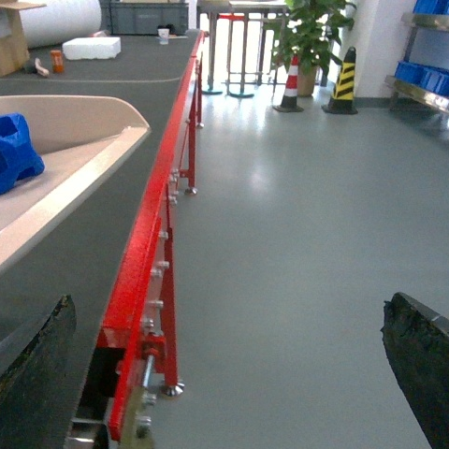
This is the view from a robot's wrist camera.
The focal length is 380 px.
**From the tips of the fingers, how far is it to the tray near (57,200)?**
The gap is 14.9 centimeters.

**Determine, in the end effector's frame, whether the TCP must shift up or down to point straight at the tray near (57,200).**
It's down.

